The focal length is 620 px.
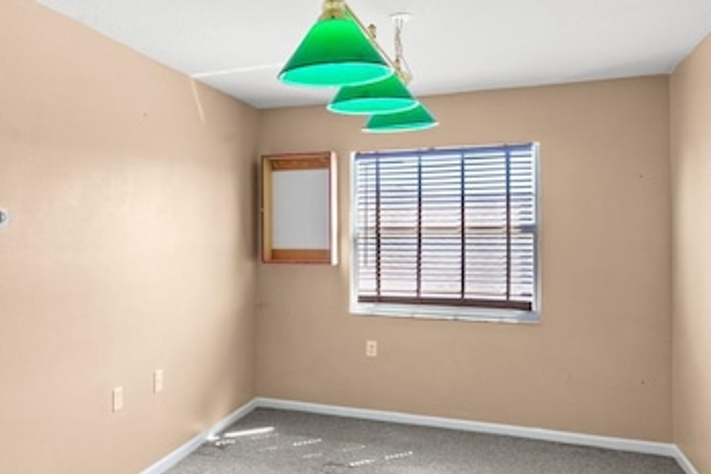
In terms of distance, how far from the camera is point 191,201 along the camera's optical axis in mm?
4052

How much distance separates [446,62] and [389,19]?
2.90 ft

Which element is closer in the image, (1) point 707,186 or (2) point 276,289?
(1) point 707,186

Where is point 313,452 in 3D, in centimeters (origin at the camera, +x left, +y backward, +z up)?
(29, -413, -141)

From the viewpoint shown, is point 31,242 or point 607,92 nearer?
point 31,242

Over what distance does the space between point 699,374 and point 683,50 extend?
1.82m

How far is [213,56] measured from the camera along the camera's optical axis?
3.55 metres

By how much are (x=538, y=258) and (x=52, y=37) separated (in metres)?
3.41

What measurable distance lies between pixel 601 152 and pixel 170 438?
3389 mm

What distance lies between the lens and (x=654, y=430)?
439cm

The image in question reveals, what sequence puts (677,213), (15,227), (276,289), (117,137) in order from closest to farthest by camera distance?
(15,227) → (117,137) → (677,213) → (276,289)

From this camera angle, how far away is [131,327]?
3396mm

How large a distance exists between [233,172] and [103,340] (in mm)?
1878

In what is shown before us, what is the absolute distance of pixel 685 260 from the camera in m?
4.02

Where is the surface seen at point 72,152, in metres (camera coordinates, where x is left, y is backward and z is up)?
(1.38, -2.89, 0.41)

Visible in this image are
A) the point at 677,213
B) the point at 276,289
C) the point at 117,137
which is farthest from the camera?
the point at 276,289

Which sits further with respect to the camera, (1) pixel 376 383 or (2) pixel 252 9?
(1) pixel 376 383

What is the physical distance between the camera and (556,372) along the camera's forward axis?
4.52 m

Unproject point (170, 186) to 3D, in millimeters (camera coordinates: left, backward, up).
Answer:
(1168, -3792, 316)

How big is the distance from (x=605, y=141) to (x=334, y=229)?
1968mm

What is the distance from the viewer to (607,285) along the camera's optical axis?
4.43m

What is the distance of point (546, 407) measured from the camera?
4.55 metres

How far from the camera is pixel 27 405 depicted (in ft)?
8.57
